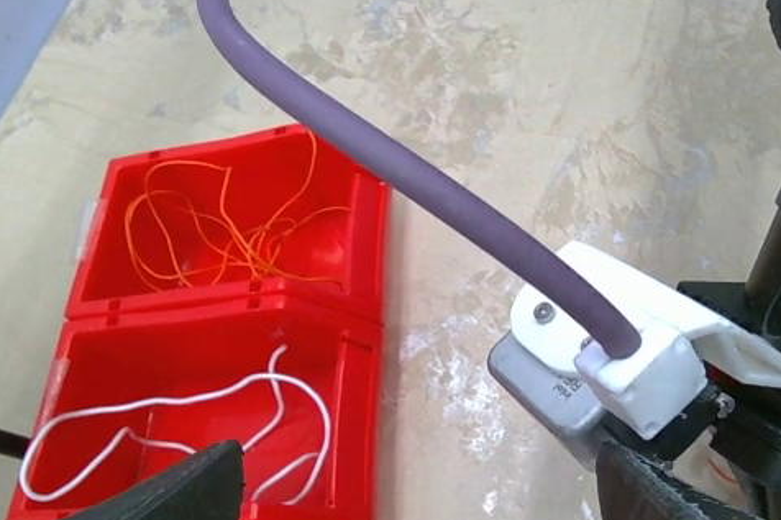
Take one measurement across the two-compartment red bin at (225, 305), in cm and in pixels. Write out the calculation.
True size: about 17.9 cm
Edge pixels: (36, 423), (374, 440)
Size in pixels = sqrt((374 - 36)^2 + (440 - 423)^2) = 338 px
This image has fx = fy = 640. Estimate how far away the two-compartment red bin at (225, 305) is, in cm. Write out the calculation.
Depth = focal length * true size / size in pixels = 640 * 17.9 / 338 = 33.9 cm
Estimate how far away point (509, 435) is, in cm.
36.4
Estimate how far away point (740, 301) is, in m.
0.206
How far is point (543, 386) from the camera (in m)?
0.153
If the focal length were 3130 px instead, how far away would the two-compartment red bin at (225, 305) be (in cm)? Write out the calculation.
Depth = focal length * true size / size in pixels = 3130 * 17.9 / 338 = 165.8 cm
